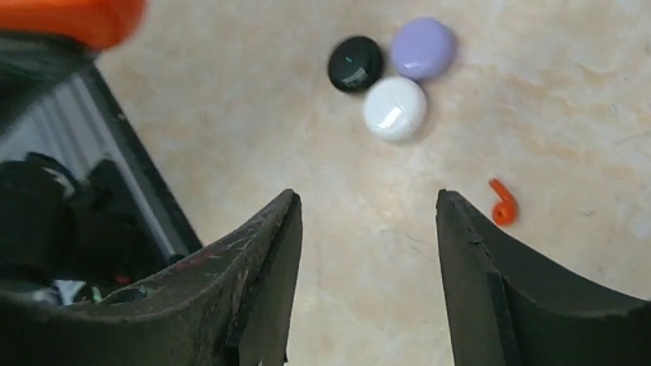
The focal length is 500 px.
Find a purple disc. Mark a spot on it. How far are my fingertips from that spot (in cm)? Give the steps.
Where the fingertips would meet: pixel (372, 199), depth ~ 14.9 cm
Purple disc: pixel (423, 48), depth ~ 36.8 cm
Ahead = object depth - fingertip depth = 36.8 - 14.9 = 21.9 cm
Right of the fingertips ~ 3.2 cm
Down from the fingertips ~ -8.2 cm
Straight-line distance = sqrt(ahead**2 + right**2 + down**2) = sqrt(21.9**2 + 3.2**2 + (-8.2)**2) = 23.6 cm
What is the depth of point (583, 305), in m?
0.066
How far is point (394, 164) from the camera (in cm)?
37.2
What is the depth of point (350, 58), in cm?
39.5
